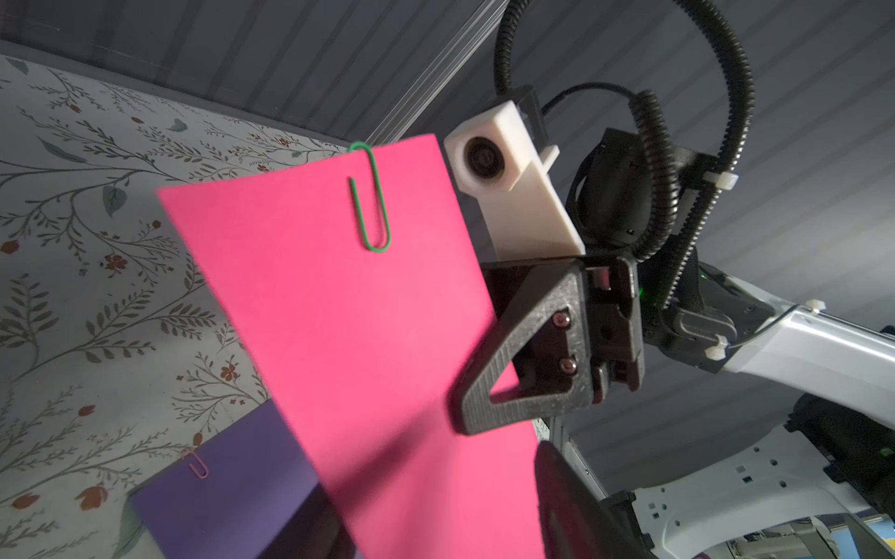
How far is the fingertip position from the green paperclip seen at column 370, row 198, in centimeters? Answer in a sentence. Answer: Measured from the fingertips, the green paperclip seen at column 370, row 198 is 7.6 cm away.
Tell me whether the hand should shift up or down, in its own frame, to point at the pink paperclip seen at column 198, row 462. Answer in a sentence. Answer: For pointing at the pink paperclip seen at column 198, row 462, the required vertical shift in the gripper's frame is down.
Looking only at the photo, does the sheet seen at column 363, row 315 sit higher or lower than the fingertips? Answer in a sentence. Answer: In the photo, the sheet seen at column 363, row 315 appears higher than the fingertips.
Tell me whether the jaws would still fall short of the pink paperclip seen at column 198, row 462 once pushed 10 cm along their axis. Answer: No.
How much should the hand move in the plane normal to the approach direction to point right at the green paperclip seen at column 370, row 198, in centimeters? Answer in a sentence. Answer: The alignment correction needed for the green paperclip seen at column 370, row 198 in gripper coordinates is 2.2 cm left and 6.7 cm up.
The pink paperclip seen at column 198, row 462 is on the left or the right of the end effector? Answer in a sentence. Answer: With respect to the fingers, the pink paperclip seen at column 198, row 462 is located on the left.
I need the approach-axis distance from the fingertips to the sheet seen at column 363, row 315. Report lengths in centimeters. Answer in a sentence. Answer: Moving straight along its axis, the tool tip reaches the level of the sheet seen at column 363, row 315 after 1.0 cm.
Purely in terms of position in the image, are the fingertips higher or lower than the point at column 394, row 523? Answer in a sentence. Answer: The fingertips are higher in the image.
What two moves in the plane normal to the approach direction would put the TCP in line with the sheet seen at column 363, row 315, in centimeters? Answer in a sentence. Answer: You point straight at the sheet seen at column 363, row 315 after moving 2.3 cm left and 4.1 cm up.
